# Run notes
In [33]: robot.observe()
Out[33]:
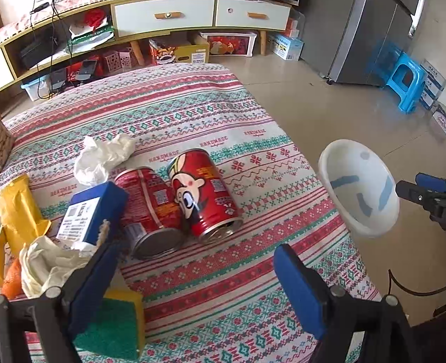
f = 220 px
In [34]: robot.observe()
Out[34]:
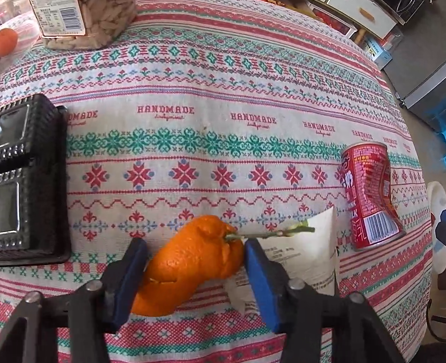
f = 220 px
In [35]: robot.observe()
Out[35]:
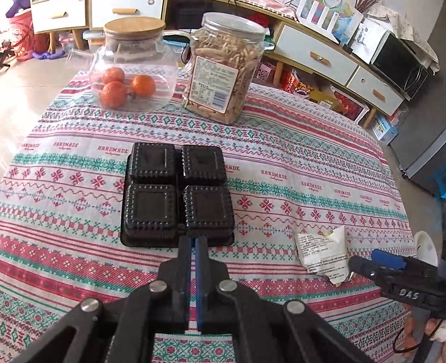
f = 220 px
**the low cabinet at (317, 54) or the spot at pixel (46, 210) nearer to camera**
spot at pixel (46, 210)

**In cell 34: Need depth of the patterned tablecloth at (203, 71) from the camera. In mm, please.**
169

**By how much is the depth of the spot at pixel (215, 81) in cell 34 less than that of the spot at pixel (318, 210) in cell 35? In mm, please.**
119

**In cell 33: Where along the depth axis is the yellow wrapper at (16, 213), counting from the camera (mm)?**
164

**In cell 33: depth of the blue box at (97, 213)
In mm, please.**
145

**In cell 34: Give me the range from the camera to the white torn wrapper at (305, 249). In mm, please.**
123

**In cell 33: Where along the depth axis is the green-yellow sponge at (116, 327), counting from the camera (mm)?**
123

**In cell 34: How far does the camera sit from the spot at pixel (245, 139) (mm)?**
161

